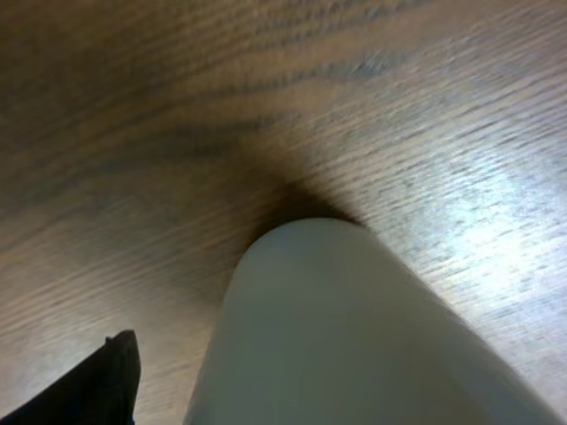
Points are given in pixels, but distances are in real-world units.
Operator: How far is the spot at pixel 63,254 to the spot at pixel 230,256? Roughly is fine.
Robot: ~6 centimetres
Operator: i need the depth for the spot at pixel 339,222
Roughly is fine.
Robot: ~12 centimetres
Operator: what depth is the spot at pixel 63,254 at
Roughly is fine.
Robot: ~13 centimetres
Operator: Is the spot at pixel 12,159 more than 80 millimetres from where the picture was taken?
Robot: yes
